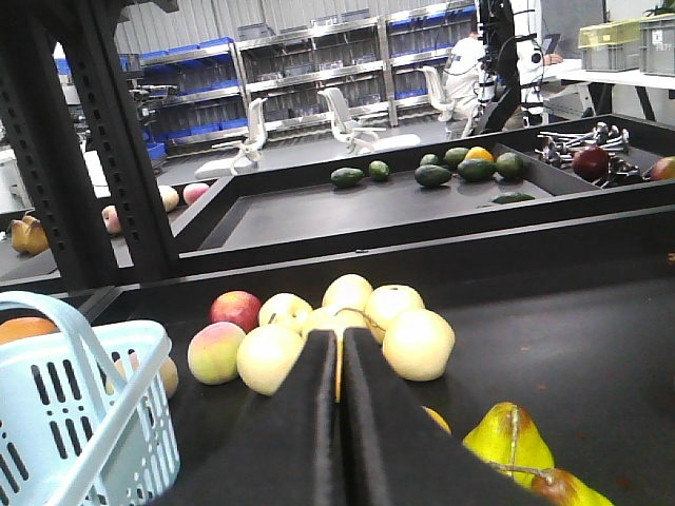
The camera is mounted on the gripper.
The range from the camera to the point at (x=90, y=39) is 77.3 cm.
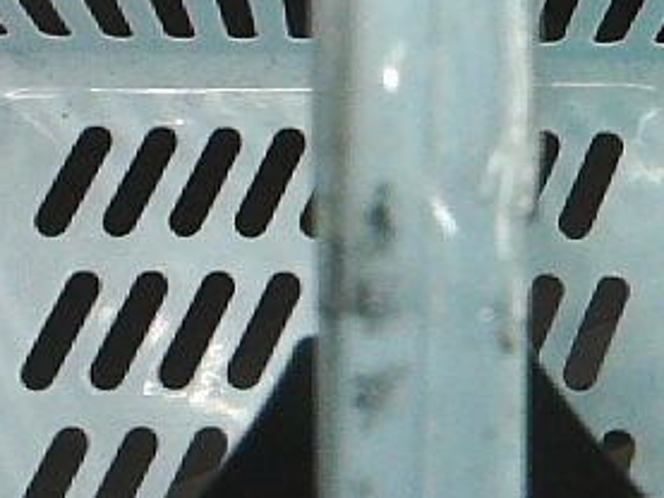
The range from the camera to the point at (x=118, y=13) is 31.5 cm.
